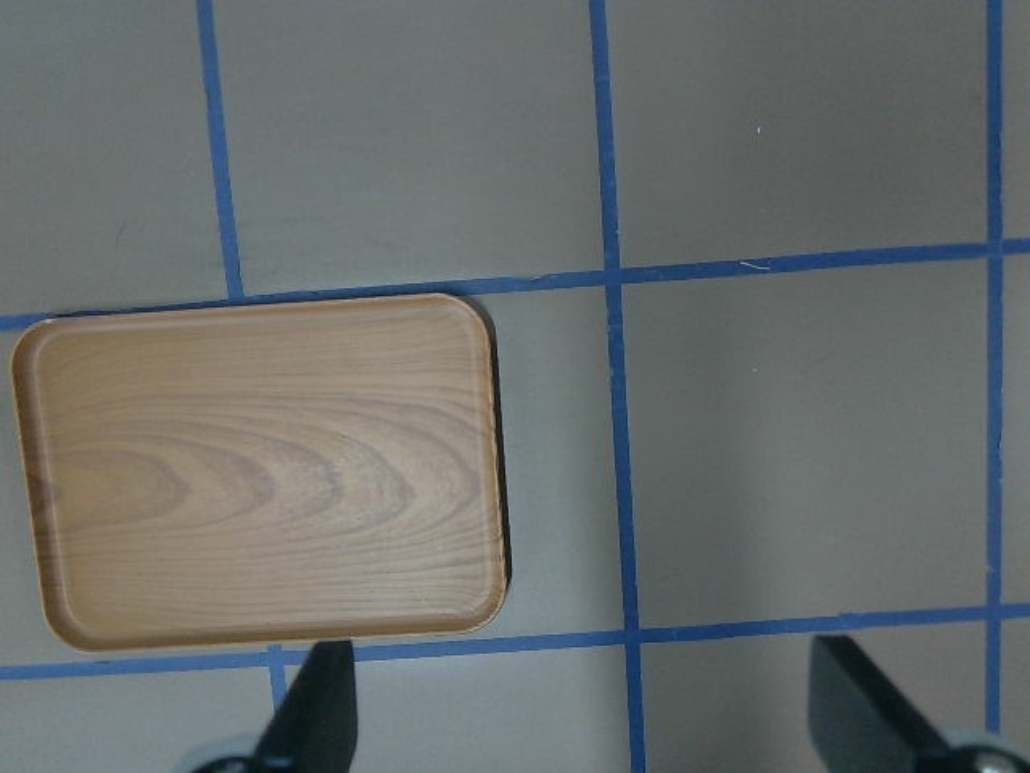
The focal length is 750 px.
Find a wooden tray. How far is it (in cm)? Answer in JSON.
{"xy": [251, 474], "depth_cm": 49.5}
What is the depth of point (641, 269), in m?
0.479
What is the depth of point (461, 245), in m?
0.479
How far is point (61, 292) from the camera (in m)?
0.485
